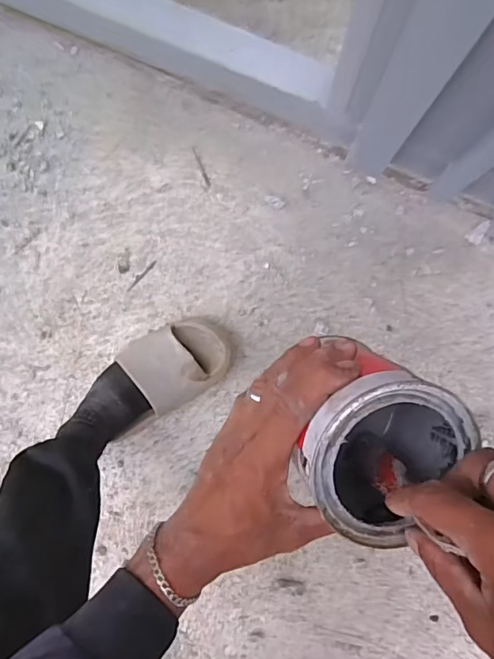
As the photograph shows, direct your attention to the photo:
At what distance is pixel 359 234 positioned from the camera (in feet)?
2.43

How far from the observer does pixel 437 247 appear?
2.412 feet

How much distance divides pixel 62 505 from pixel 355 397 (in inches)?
15.05

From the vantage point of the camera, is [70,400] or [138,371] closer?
[138,371]

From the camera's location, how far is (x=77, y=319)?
774 mm

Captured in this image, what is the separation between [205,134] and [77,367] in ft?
1.38

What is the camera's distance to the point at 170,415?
0.77 m

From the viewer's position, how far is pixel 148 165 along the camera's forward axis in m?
0.75

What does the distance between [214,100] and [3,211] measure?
1.238 feet

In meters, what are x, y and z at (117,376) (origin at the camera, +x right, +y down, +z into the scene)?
(-0.192, 0.070, 0.702)

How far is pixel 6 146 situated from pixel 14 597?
661 millimetres

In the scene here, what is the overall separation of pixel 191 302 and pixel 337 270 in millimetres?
234

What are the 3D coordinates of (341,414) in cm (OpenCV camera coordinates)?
(5.3, 4.8, 26.6)

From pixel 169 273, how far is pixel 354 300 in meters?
0.29

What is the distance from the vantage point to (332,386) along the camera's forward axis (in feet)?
0.92

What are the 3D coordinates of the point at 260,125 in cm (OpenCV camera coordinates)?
(2.0, -31.1, 74.4)

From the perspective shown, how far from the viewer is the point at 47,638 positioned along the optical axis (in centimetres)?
28.0

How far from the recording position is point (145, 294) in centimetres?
75.9

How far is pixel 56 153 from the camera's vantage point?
2.499 feet

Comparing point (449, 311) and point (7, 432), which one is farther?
point (7, 432)
